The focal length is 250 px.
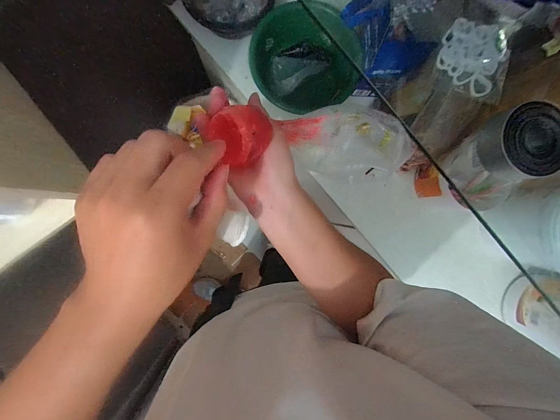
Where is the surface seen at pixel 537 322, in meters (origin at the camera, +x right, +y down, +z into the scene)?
(0.598, 0.263, 0.588)

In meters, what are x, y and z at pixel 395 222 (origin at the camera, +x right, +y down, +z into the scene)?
(0.310, 0.034, 0.682)

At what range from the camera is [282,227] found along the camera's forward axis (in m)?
0.248

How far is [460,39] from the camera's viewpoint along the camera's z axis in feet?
1.047

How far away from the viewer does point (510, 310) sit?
2.104 feet

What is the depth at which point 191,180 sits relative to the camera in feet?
0.475

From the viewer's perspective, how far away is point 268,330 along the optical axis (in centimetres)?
30.2

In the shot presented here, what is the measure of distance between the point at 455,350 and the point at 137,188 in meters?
0.266

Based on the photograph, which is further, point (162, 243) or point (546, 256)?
point (546, 256)

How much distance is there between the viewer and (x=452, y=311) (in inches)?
9.22

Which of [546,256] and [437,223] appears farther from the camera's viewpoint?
[437,223]

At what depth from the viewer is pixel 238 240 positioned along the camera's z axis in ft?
0.695

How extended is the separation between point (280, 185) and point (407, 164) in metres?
0.503

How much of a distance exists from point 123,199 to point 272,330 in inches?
9.22

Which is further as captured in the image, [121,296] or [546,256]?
[546,256]

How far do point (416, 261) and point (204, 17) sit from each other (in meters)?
0.795

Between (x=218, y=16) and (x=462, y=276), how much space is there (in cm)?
91.3

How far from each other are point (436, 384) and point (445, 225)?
0.574 meters

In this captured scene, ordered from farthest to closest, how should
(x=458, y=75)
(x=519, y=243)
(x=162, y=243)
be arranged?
(x=519, y=243) > (x=458, y=75) > (x=162, y=243)

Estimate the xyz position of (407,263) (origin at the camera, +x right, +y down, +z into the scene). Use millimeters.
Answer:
(359, 150, 716)

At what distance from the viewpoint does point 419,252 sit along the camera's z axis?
695 millimetres

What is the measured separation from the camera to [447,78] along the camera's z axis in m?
0.329

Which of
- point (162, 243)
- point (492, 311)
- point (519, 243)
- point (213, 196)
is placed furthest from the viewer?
point (492, 311)
